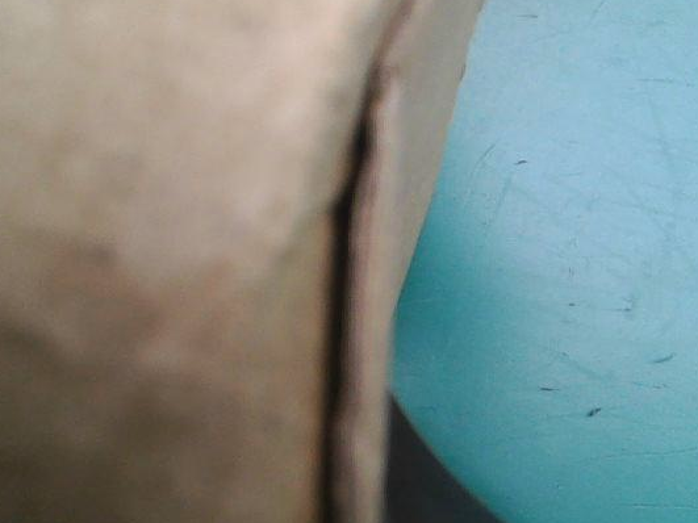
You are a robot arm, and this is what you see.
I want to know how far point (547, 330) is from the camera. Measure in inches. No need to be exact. Point (547, 330) sits about 10 in away.
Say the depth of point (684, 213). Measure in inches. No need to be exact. Its depth is about 10 in.
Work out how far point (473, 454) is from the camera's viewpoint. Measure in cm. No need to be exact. It's roughly 27 cm from the lens.
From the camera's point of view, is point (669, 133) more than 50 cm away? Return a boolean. false
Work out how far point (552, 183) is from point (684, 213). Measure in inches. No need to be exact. Roughly 2 in.
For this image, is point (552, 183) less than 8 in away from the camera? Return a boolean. false
